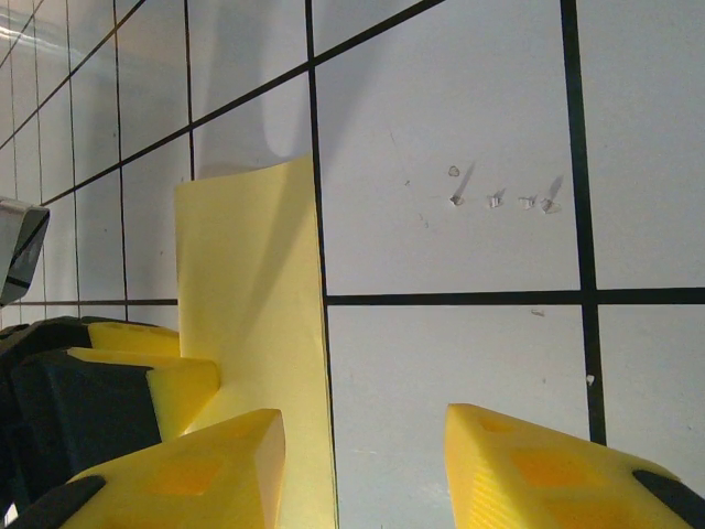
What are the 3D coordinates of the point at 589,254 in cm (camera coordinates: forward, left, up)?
(11.6, -6.4, 0.4)

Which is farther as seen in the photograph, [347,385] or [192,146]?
[192,146]

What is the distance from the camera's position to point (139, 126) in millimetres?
292

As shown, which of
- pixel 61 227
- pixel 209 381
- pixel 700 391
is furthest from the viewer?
pixel 61 227

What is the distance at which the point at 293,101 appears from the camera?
0.19 m

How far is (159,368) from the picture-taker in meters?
0.18

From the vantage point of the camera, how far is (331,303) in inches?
7.02

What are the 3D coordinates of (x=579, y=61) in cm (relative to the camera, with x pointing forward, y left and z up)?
(11.6, -6.2, 5.6)

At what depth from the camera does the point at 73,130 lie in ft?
1.24

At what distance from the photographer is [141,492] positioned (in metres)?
0.06

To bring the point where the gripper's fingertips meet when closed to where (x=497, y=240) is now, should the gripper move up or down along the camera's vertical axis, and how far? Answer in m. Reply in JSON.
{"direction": "up", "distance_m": 0.043}

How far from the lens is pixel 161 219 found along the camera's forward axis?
0.27 meters

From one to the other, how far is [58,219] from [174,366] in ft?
1.02

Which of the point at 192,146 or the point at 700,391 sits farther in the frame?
the point at 192,146

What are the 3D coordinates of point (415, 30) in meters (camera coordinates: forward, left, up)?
(0.149, -0.022, 0.083)

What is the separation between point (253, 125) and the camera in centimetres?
21.0

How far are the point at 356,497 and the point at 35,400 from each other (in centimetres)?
13.1

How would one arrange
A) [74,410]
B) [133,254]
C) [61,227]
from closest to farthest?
[74,410] → [133,254] → [61,227]

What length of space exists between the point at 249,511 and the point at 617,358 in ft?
0.32

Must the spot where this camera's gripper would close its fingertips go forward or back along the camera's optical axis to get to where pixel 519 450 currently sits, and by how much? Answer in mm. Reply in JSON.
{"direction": "back", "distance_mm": 23}

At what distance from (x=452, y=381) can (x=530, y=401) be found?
0.03 m

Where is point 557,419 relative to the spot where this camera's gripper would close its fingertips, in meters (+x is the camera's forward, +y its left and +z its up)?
(0.029, -0.056, -0.008)

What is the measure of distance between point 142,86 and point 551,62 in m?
0.27

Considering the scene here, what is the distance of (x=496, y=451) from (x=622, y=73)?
0.10 m

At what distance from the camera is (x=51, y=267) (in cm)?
42.8

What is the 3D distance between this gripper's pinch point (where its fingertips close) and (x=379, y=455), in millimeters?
79

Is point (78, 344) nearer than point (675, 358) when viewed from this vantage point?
No
